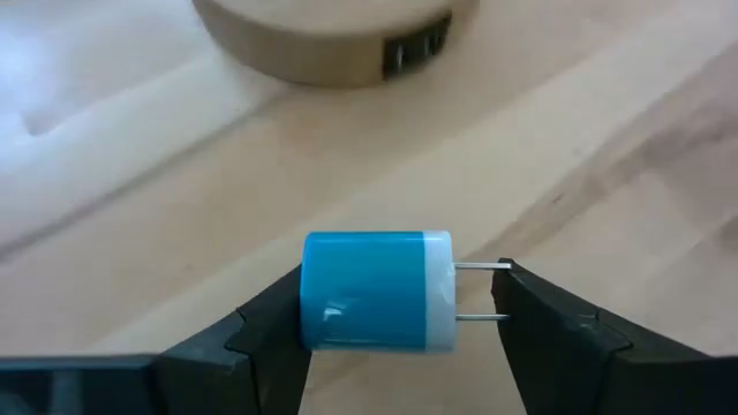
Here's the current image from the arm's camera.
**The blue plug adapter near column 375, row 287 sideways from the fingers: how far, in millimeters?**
left: 9

